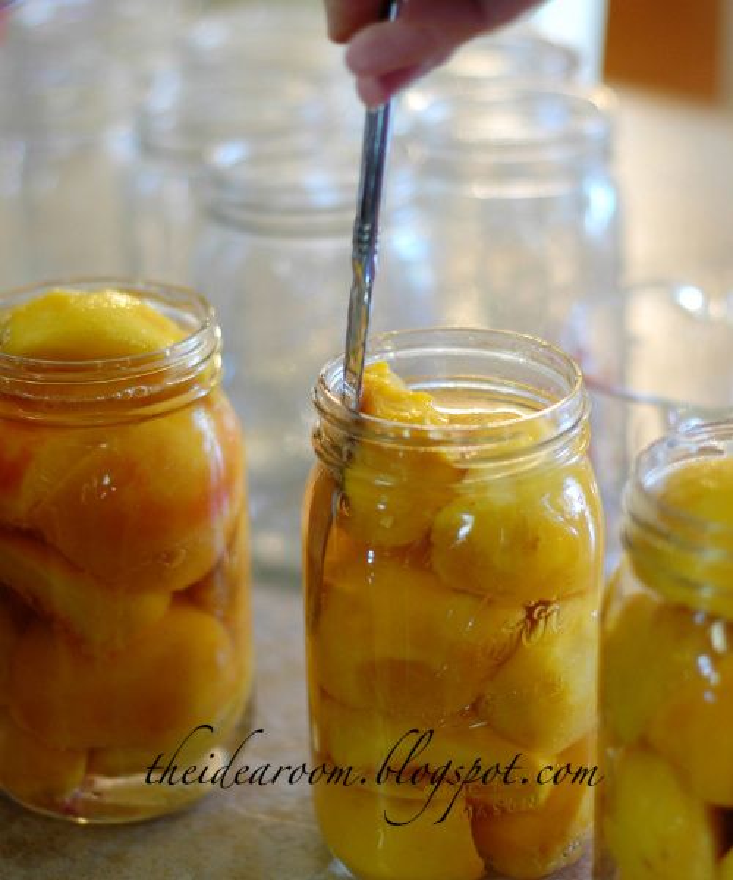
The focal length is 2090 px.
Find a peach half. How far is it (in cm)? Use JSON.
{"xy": [123, 684], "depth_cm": 64.4}
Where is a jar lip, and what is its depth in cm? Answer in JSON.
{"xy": [458, 345], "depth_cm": 65.3}
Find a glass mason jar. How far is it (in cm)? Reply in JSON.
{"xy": [295, 299], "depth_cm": 92.3}
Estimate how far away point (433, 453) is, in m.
0.590
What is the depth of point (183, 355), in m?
0.639
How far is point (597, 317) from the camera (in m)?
0.853
